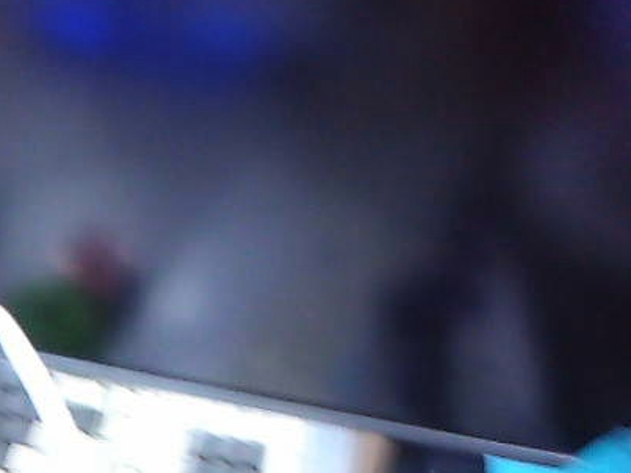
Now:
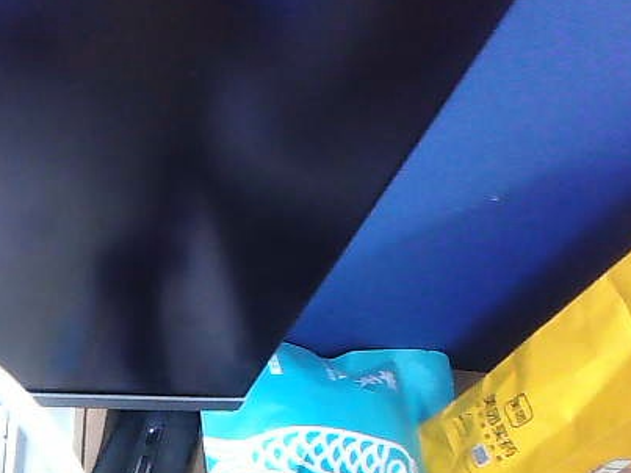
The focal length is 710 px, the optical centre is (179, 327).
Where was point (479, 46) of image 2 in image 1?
out of view
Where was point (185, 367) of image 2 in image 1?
[525, 415]
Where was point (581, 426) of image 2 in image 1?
out of view
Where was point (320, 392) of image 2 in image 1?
[623, 462]
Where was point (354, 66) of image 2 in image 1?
out of view
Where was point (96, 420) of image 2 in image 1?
[370, 450]
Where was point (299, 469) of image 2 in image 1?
out of view
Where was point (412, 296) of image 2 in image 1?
out of view
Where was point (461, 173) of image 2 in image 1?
out of view
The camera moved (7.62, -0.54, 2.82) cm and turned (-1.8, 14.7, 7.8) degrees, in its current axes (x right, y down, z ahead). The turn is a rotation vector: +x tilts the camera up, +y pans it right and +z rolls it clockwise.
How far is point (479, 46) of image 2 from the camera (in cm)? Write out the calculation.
Match in image 1: out of view, so can't triangulate
Estimated depth ≈ 20.5 cm
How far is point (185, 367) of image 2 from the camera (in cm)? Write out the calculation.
Match in image 1: (525, 415)
Lens distortion: small
With the camera's turn undone = (525, 415) rotated by (1.8, -14.7, -7.8) degrees = (327, 354)
Parallax in x = 327 − 185 = 142 px
Pixels from centre = 327 − 179 = 148 px
Depth = (focal length × move right − pixels from centre × move ahead) / parallax = (710 × 7.62 − 148 × 2.82) / 142 = (5410.2 − 417.36) / 142 = 4992.84 / 142 = 35.2 cm
